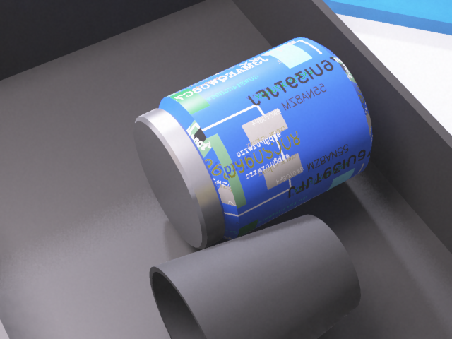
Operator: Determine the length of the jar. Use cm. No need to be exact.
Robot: 13 centimeters
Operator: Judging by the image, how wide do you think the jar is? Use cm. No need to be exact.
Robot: 9 centimeters
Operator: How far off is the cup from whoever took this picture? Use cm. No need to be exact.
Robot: 39 centimeters
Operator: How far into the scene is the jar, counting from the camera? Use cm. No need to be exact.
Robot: 43 centimeters
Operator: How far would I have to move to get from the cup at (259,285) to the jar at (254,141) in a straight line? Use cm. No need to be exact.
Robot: 8 centimeters
